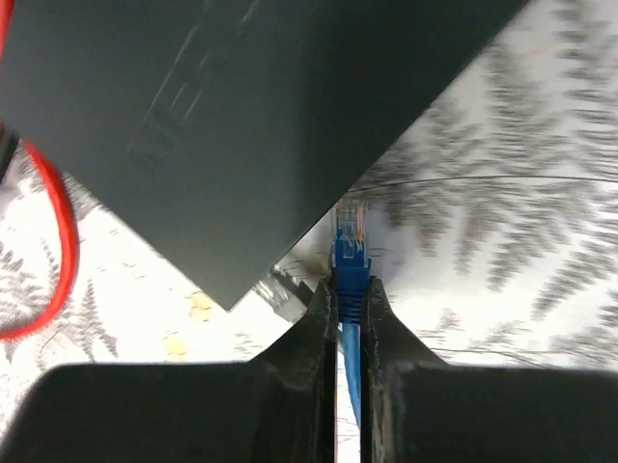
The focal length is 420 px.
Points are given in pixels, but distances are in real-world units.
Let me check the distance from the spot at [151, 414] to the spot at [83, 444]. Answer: Around 0.5 cm.
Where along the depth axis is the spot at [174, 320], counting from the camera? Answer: I'd estimate 19.7 cm.
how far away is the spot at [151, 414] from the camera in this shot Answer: About 3.3 cm from the camera.
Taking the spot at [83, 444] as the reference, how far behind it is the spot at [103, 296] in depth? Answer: Around 17.3 cm deeper.
